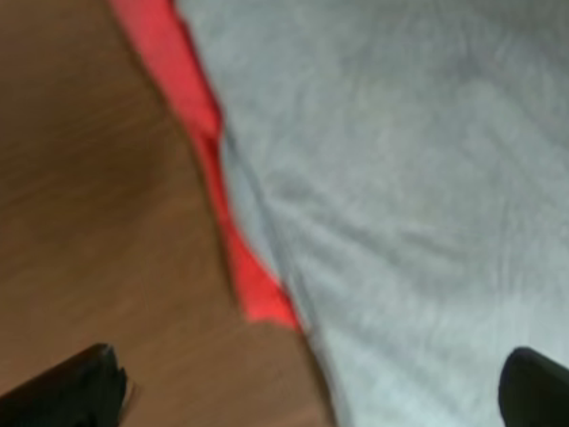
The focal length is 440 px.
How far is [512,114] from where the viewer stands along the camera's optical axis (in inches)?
9.03

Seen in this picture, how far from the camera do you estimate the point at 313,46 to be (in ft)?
0.687

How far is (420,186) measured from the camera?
8.74 inches

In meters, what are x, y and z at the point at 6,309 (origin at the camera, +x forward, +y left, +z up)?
(0.224, 0.137, -0.047)

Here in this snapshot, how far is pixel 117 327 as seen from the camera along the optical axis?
226 millimetres

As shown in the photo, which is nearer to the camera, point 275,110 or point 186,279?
point 275,110

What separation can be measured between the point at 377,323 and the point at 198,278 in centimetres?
9.4

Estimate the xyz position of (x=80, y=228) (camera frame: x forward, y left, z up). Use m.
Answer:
(0.230, 0.104, -0.008)

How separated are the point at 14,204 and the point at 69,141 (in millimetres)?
41

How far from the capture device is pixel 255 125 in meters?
0.208

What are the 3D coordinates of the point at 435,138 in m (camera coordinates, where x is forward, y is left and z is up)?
(0.222, -0.078, 0.039)

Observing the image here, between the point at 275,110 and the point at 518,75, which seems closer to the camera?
the point at 275,110

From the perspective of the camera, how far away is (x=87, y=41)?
0.241 meters

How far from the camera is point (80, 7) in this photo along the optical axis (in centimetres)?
24.3

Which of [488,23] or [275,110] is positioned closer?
[275,110]

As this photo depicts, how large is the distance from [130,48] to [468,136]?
187 mm

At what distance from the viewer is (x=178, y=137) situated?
0.238 m

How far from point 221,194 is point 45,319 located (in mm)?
106

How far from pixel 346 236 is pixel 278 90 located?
0.078 m

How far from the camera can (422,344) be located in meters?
0.222
